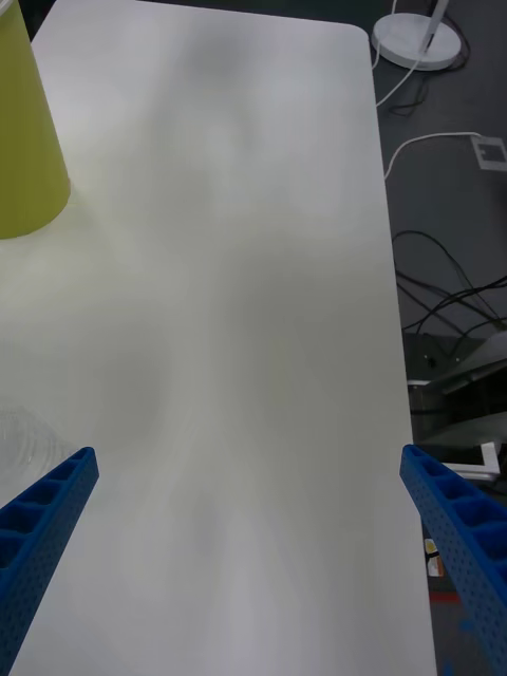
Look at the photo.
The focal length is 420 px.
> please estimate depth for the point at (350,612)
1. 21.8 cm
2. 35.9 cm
2
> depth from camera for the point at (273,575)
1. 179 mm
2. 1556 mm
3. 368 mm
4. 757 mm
3
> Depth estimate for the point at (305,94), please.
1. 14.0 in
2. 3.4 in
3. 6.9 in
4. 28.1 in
4
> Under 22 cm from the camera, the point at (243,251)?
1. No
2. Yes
1
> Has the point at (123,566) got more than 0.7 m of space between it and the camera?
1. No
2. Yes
1
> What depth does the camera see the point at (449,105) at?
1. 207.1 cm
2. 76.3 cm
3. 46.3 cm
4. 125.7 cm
1
